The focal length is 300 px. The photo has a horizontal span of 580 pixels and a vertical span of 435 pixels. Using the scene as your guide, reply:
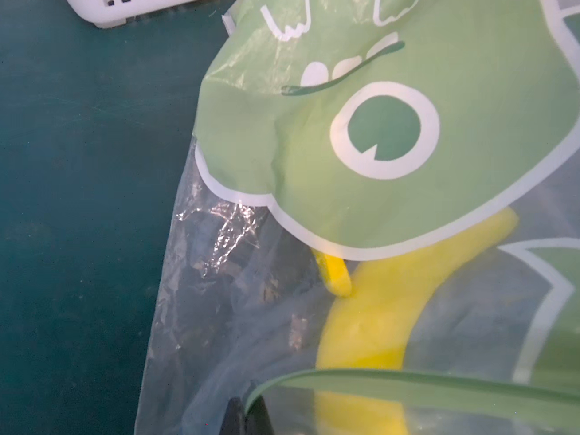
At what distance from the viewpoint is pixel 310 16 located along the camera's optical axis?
0.562 feet

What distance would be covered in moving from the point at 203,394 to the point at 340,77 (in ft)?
0.54

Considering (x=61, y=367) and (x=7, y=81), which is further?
(x=7, y=81)

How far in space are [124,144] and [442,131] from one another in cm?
15.8

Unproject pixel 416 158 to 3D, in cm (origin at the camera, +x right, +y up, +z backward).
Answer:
(5.5, 2.5, -14.4)

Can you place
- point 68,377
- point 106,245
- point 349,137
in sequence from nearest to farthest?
point 68,377 < point 106,245 < point 349,137

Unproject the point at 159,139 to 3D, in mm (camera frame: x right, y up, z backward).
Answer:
(-74, 41, -159)

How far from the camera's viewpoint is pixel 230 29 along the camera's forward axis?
0.631 ft

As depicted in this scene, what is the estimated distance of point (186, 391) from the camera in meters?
0.12

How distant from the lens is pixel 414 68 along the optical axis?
0.514 ft

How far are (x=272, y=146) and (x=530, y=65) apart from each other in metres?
0.11

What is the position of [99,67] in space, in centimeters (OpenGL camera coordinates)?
(-11.6, 8.5, -16.7)

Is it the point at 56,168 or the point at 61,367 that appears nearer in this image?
the point at 61,367

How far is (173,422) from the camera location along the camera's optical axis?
11.8 cm

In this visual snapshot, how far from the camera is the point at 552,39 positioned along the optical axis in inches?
5.43

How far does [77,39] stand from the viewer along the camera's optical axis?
0.17 m

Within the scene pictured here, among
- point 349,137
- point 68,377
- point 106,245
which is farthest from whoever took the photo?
point 349,137

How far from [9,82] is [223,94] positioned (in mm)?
125

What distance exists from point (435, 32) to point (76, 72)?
198 millimetres

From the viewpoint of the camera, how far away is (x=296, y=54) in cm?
17.0

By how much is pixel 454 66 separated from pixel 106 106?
0.592ft

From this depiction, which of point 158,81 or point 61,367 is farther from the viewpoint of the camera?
point 158,81

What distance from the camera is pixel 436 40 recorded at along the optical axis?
0.516 ft
